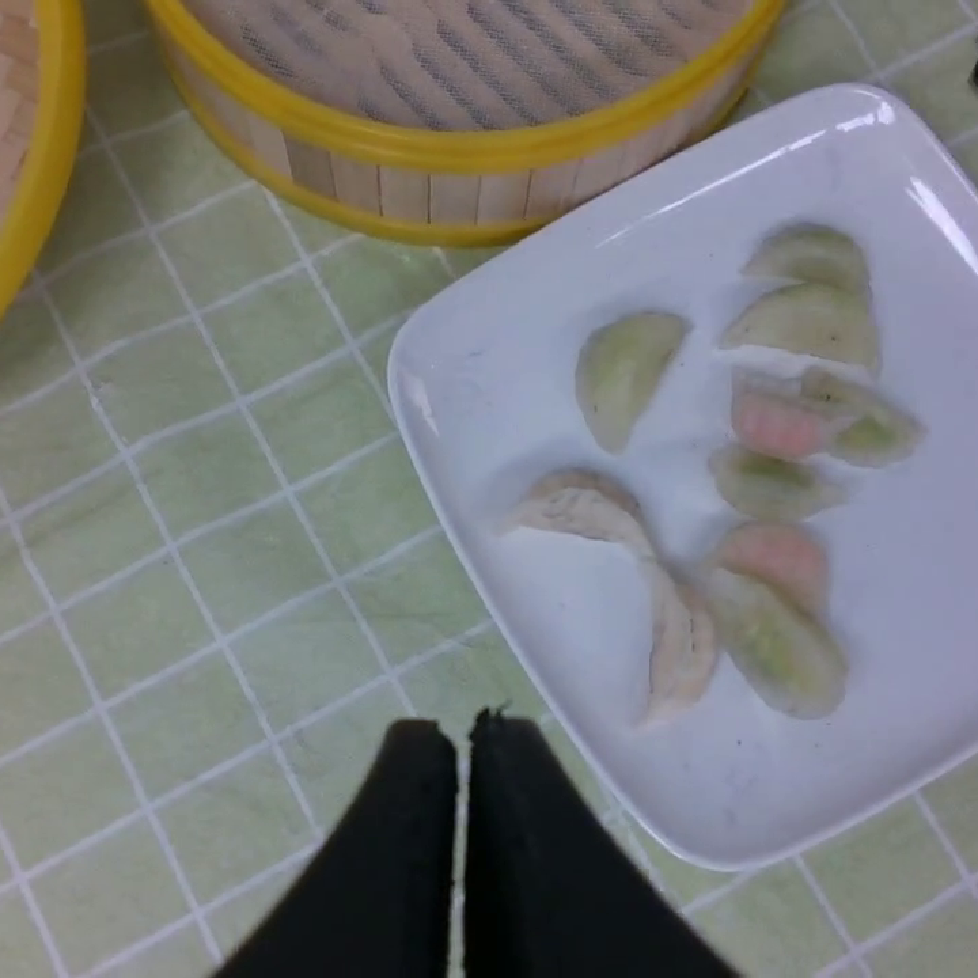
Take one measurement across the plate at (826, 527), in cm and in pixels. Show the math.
Actual size ≈ 23.8 cm
Edge pixels: (613, 191), (969, 751)
Size in pixels = √((969 − 613)² + (751 − 191)²) = 664 px
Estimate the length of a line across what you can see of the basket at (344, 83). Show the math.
Actual size ≈ 20.1 cm
Edge pixels: (200, 122), (721, 122)
Size in pixels = 721 − 200 = 521 px
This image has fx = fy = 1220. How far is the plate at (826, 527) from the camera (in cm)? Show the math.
Distance from the camera = focal length × actual size ÷ size in pixels = 1220 × 23.8 ÷ 664 = 43.7 cm
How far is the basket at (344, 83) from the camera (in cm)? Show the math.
Distance from the camera = focal length × actual size ÷ size in pixels = 1220 × 20.1 ÷ 521 = 47.1 cm
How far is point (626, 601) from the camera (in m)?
0.443
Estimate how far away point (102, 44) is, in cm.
50.1
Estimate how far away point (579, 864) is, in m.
0.087
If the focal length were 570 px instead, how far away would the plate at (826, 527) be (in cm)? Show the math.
Distance from the camera = focal length × actual size ÷ size in pixels = 570 × 23.8 ÷ 664 = 20.4 cm
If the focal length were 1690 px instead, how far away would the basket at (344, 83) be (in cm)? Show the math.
Distance from the camera = focal length × actual size ÷ size in pixels = 1690 × 20.1 ÷ 521 = 65.2 cm
